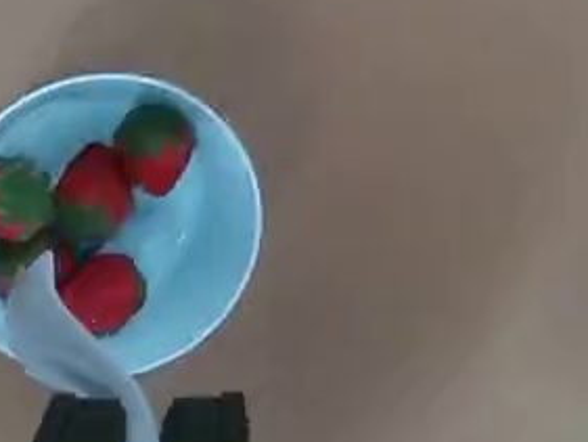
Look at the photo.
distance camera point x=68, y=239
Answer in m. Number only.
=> 0.308
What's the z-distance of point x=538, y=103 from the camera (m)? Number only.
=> 0.403
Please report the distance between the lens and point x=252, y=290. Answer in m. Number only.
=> 0.376
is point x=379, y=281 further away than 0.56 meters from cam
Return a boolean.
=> False
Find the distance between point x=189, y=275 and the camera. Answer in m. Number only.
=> 0.339
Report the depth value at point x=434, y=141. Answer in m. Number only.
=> 0.388
